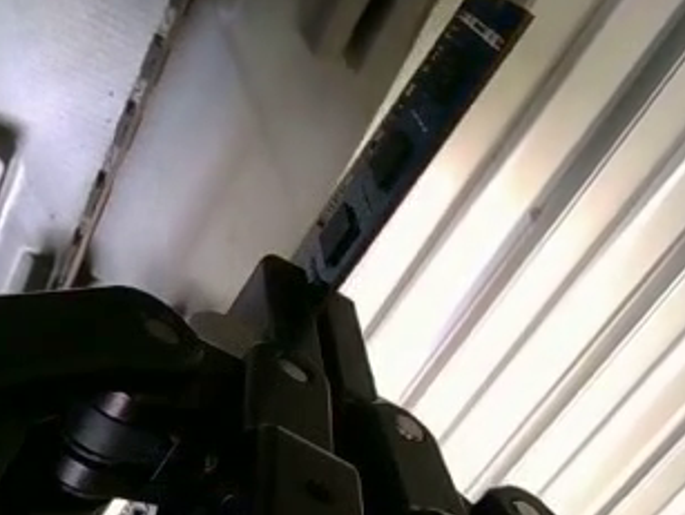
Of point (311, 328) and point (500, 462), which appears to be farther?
point (500, 462)

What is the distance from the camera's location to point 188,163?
0.677 ft

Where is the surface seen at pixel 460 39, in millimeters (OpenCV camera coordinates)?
(17, -32, 137)

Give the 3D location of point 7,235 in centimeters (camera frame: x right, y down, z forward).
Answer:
(-8.0, -0.5, 20.6)

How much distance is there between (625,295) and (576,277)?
0.016 metres

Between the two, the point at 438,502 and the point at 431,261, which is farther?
the point at 431,261

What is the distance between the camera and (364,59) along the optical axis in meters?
0.199

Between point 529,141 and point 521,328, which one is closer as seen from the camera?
point 529,141

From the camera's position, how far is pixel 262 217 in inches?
8.48

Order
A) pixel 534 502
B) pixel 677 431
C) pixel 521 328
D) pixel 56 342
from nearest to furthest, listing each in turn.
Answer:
pixel 56 342 < pixel 534 502 < pixel 521 328 < pixel 677 431

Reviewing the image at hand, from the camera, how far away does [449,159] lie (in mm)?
221

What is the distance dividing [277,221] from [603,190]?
82 millimetres

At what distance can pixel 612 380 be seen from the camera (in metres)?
0.256

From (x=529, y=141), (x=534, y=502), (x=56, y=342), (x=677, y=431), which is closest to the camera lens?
(x=56, y=342)

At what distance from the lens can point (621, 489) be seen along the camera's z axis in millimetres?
275

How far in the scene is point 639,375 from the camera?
0.256 m

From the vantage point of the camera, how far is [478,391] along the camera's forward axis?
0.252 meters

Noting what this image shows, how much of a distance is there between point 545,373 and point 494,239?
0.046 metres

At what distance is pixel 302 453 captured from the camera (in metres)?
0.093

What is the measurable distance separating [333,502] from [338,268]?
2.60 inches

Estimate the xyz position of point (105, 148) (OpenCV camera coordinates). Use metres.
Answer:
(-0.054, -0.025, 0.202)

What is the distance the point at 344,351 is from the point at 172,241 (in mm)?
89

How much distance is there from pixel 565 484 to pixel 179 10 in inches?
7.14
